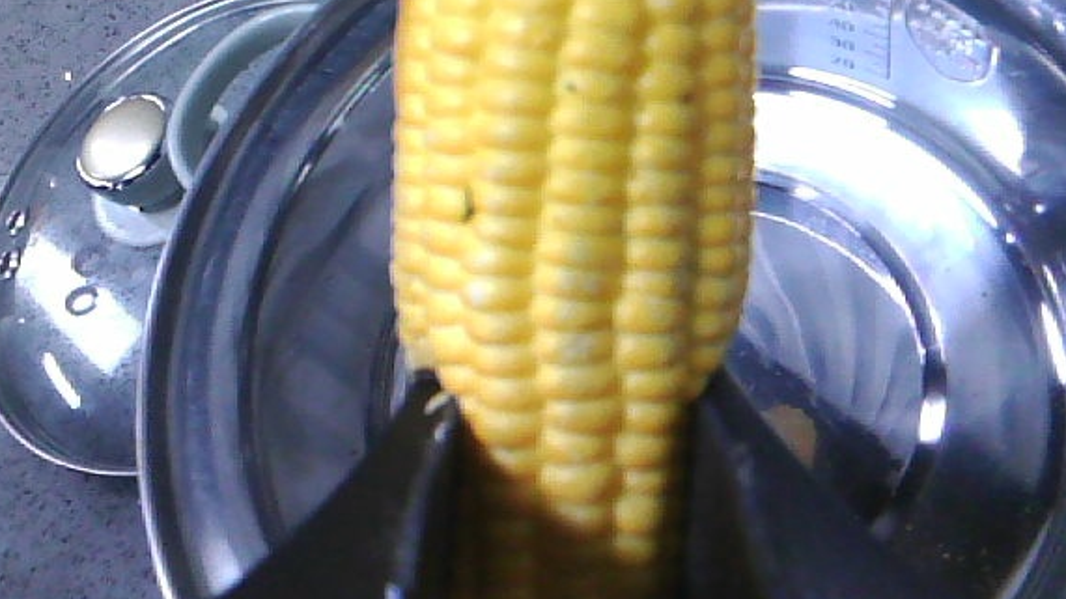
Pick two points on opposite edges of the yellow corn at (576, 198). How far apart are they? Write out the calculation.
Actual span ≈ 3.9 cm
Opposite edges: (394, 196), (753, 201)
Apparent span = sqrt((753 - 394)^2 + (201 - 196)^2) = 359 px
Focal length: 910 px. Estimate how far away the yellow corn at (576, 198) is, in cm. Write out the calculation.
Distance = focal length * actual span / apparent span = 910 * 3.9 / 359 = 9.9 cm
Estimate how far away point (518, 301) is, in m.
0.092
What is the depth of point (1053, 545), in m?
0.204
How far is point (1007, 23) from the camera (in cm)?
21.1
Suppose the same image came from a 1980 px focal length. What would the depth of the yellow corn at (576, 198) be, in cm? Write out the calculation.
Distance = focal length * actual span / apparent span = 1980 * 3.9 / 359 = 21.5 cm
